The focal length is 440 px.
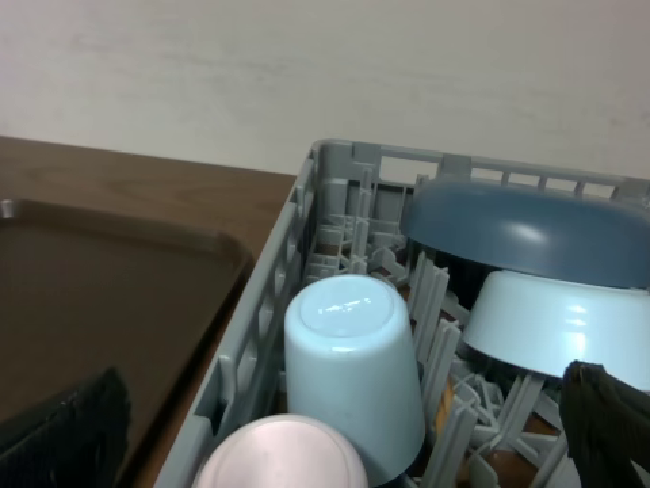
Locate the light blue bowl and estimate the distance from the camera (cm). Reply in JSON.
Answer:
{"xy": [570, 326], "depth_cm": 22.6}

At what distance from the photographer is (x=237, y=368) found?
0.636ft

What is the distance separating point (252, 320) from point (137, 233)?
0.283 m

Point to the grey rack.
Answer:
(267, 319)

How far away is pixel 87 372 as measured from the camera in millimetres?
297

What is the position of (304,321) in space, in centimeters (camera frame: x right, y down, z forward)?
(-0.9, 3.3, 18.9)

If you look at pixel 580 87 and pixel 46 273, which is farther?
pixel 580 87

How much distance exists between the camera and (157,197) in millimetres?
528

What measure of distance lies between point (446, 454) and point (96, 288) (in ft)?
1.004

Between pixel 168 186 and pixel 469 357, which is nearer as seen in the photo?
pixel 469 357

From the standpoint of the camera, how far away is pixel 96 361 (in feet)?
1.001

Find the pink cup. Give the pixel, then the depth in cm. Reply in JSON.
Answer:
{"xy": [278, 454], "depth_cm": 14.3}

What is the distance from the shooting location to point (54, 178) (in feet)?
1.805

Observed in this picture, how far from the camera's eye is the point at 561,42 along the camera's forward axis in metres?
0.491

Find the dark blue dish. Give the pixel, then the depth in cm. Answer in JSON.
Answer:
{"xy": [528, 232], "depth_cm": 27.5}

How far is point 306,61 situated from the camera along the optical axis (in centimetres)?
54.7

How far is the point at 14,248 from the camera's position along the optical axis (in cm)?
40.9

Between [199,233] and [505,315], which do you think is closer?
[505,315]

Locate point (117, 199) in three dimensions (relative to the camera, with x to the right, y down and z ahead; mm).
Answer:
(-241, -51, 513)

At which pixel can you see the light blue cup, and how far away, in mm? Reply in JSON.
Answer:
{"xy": [352, 354], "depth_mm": 176}

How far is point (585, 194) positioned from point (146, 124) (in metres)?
0.563

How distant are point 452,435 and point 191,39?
548 millimetres
